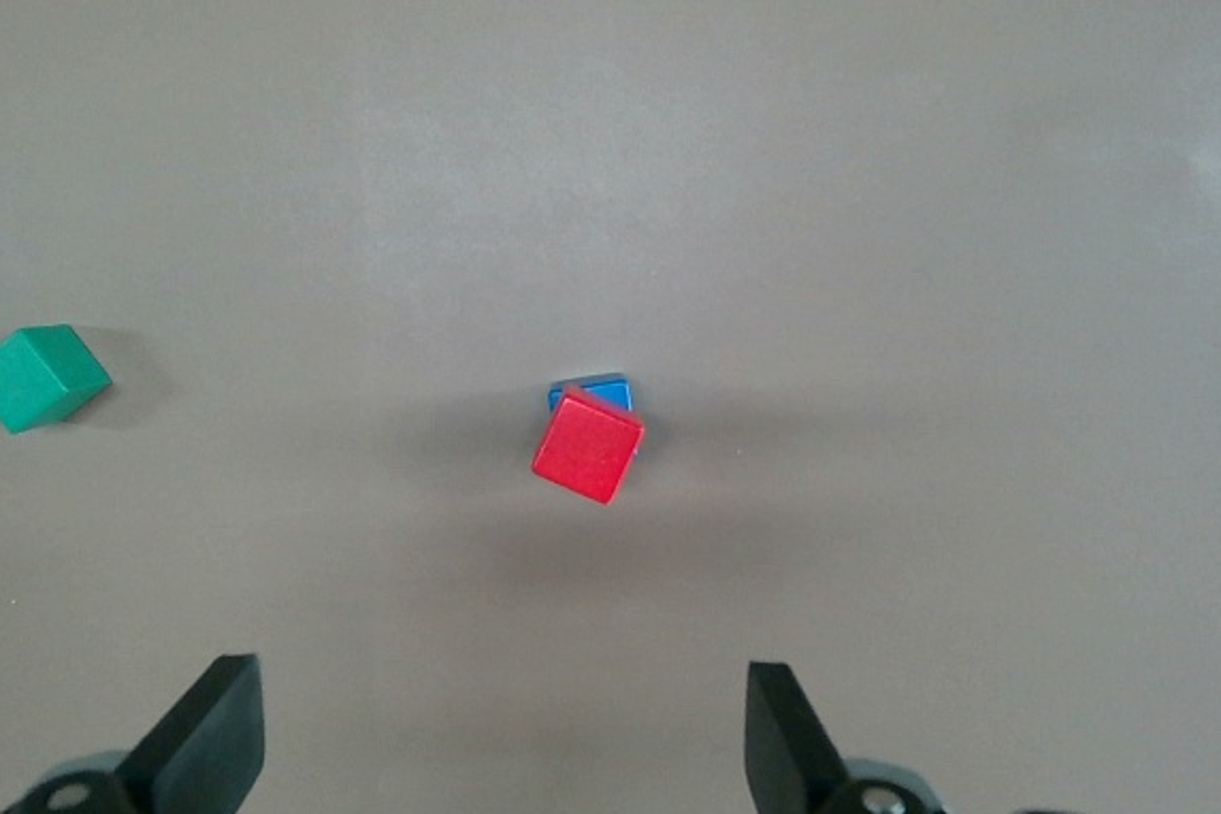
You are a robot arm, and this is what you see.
Suppose a bug flipped the camera feed horizontally. Would the red block located at (591, 440) then show up to the left or right of the green cube located at (41, 373)?
[A] right [B] left
[B]
Reading the scene left to right like a line of text, which comes first, the red block located at (591, 440) or the green cube located at (41, 373)?
[A] the red block [B] the green cube
[B]
